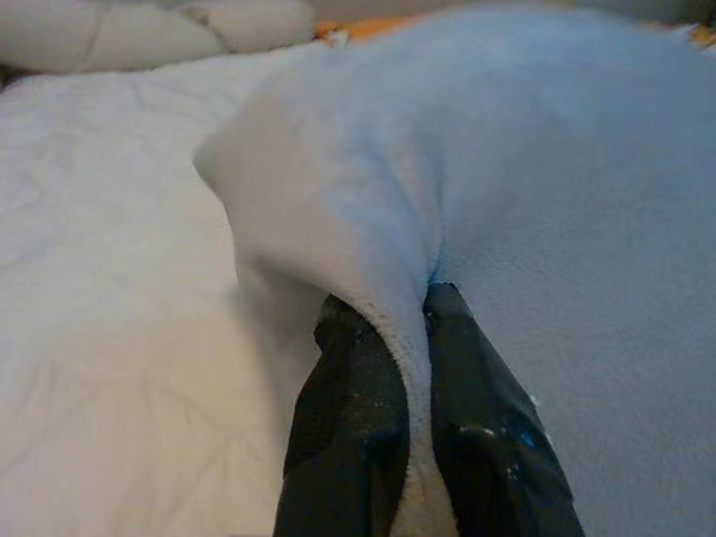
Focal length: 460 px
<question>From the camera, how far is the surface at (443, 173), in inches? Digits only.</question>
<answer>4</answer>
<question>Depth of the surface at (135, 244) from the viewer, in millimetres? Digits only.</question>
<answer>464</answer>
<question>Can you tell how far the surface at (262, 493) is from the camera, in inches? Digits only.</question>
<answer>11</answer>
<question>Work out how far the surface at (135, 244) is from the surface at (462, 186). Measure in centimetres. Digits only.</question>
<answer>44</answer>
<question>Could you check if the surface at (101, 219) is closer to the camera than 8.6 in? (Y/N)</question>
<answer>N.</answer>
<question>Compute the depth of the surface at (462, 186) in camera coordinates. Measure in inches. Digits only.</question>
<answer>4</answer>
